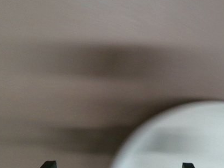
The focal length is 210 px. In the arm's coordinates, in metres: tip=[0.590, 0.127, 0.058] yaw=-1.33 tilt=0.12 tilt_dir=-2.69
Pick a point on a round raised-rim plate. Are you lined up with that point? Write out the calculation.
Round raised-rim plate: at (216, 138)
Where the gripper would land: (123, 132)
Offset right in the picture ≈ 0.099 m
Offset up in the picture ≈ -0.008 m
Picture right, in the arm's axes = (cos(yaw), sin(yaw)) = (cos(-1.33), sin(-1.33)) = (0.238, -0.971)
Picture up, in the arm's axes = (-sin(yaw), cos(yaw)) = (0.971, 0.238)
Move = offset right × picture right + offset up × picture up = 0.099 × (0.238, -0.971) + (-0.008) × (0.971, 0.238) = (0.016, -0.098) m
Goal = tip + move = (0.590, 0.127) + (0.016, -0.098) = (0.606, 0.029) m
Length of the move = √(0.016² + (-0.098)²) = 0.099 m
Lined up (within 0.02 m)? 0.099 ≥ 0.02, so no
